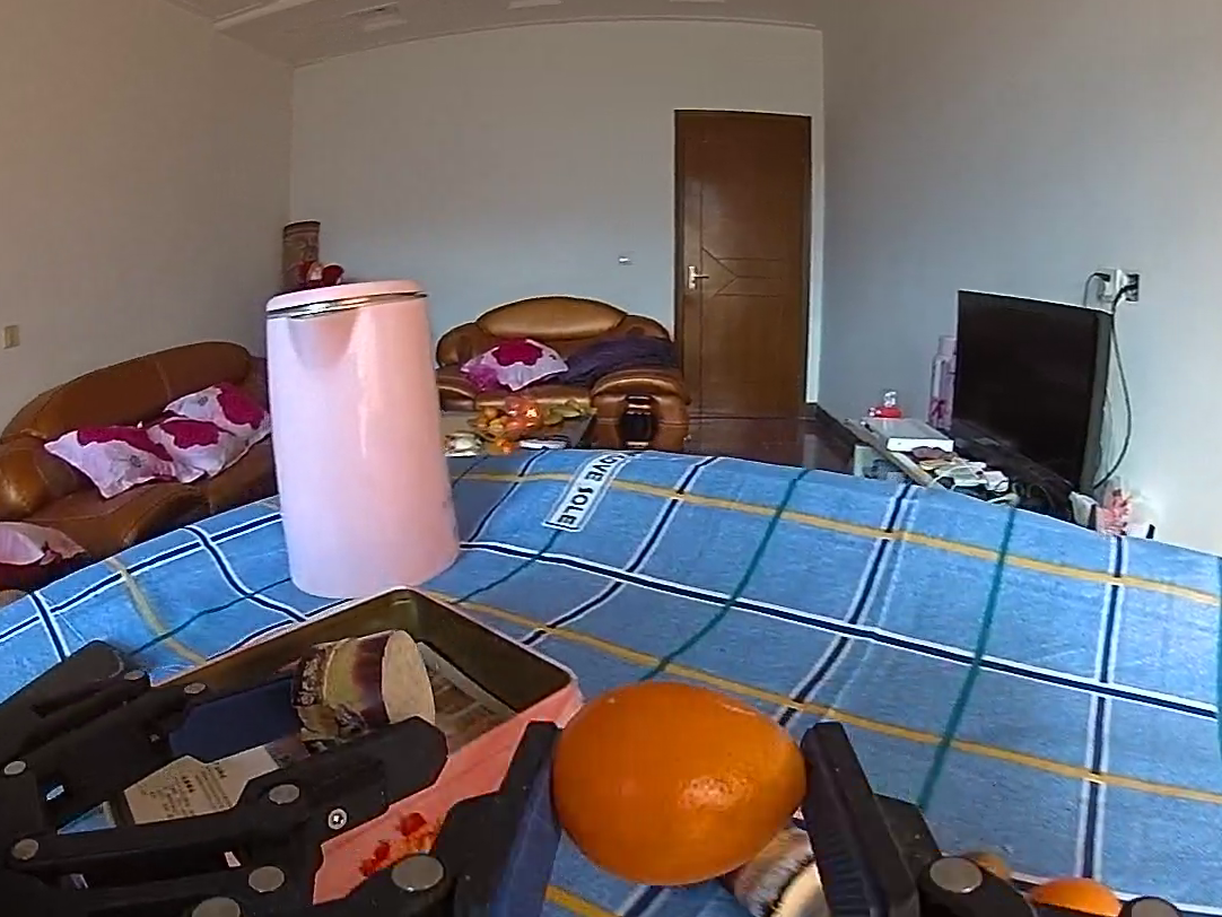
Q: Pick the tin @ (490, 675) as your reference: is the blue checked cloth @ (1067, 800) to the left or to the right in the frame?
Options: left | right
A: right
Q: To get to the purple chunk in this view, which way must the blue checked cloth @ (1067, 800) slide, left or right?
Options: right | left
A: left
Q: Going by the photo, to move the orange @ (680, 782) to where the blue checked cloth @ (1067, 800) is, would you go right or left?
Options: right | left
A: right
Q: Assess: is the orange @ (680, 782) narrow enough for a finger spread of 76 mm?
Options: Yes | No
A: Yes
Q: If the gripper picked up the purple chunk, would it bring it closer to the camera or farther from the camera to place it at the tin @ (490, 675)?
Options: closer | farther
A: farther
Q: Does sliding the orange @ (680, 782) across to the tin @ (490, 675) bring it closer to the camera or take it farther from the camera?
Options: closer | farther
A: farther
